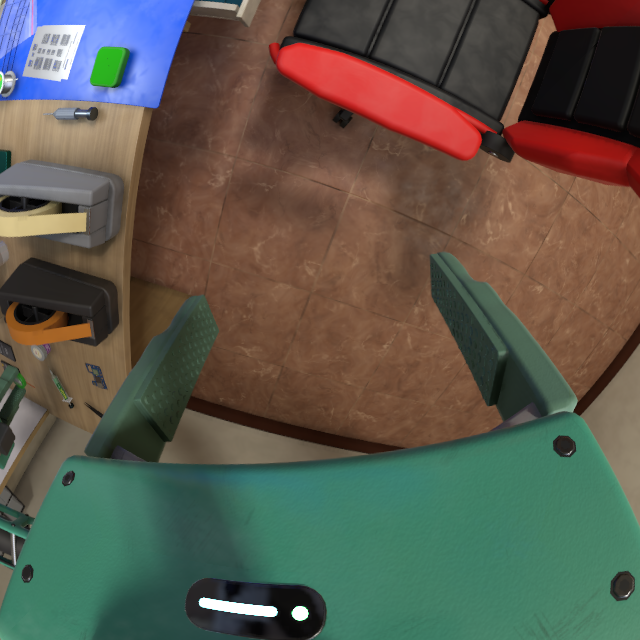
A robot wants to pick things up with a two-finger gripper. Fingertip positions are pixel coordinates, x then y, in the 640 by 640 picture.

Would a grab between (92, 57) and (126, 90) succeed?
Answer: Yes

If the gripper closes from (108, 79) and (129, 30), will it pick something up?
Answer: No

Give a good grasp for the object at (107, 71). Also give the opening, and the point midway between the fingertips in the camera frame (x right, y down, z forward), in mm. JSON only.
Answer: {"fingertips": [[105, 91], [116, 42]], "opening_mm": 68, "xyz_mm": [-264, -318, 253]}

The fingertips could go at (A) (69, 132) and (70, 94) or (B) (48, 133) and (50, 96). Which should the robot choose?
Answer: A

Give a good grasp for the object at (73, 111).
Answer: [[74, 126], [77, 100]]

